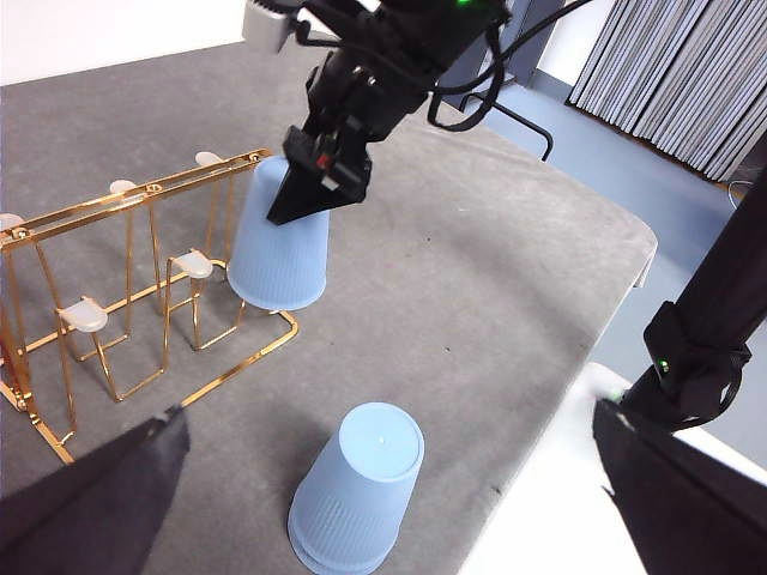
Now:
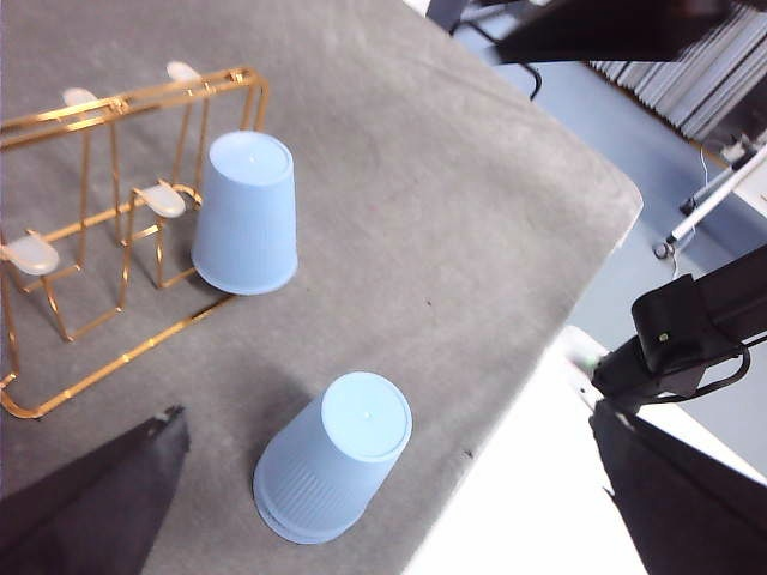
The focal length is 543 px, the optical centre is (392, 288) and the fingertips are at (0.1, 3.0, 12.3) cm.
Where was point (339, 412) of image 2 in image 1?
[356, 439]
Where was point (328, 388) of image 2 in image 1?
[345, 418]
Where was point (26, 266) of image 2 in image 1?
[81, 325]
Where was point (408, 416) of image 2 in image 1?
[419, 437]
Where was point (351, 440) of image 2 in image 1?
[369, 463]
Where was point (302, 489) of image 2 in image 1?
[332, 520]
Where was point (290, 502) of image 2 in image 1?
[322, 536]
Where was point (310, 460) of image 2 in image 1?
[336, 489]
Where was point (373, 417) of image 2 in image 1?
[388, 441]
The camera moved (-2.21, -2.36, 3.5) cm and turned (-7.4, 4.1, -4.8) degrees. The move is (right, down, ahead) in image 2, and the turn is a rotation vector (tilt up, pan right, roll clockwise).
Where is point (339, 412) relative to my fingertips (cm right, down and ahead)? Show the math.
In image 1: (356, 439)
Lens distortion: small
With the camera's turn undone = (356, 439) rotated by (7.4, -4.1, 4.8) degrees = (309, 362)
Shift in y = 362 − 412 = -50 px
Pixels from centre = 362 − 288 = 74 px
Depth = (focal length × move down − pixels from centre × move ahead) / shift = (543 × (-2.36) − 74 × 3.5) / (-50) = (-1281.48 − 259) / (-50) = -1540.48 / (-50) = 30.8 cm
Right of the camera = (x − centre x) × depth / focal length = (339 − 392) × 30.8 / 543 = -3.0 cm
Down from the camera = (y − centre y) × depth / focal length = (412 − 288) × 30.8 / 543 = 7.0 cm
Offset = (right, down, depth) − fingertips = (-3.0, 7.0, 30.8) − (0.1, 3.0, 12.3) = (-3.1, 4.0, 18.5) cm
Would the fingertips close on that exact spot? no
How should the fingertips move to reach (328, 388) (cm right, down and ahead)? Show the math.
In image 1: (345, 418)
Lens distortion: small
With the camera's turn undone = (345, 418) rotated by (7.4, -4.1, 4.8) degrees = (299, 341)
Shift in y = 341 − 388 = -47 px
Pixels from centre = 341 − 288 = 53 px
Depth = (focal length × move down − pixels from centre × move ahead) / shift = (543 × (-2.36) − 53 × 3.5) / (-47) = (-1281.48 − 185.5) / (-47) = -1466.98 / (-47) = 31.2 cm
Right of the camera = (x − centre x) × depth / focal length = (328 − 392) × 31.2 / 543 = -3.7 cm
Down from the camera = (y − centre y) × depth / focal length = (388 − 288) × 31.2 / 543 = 5.7 cm
Offset = (right, down, depth) − fingertips = (-3.7, 5.7, 31.2) − (0.1, 3.0, 12.3) = (-3.8, 2.7, 18.9) cm
Would the fingertips close on that exact spot? no
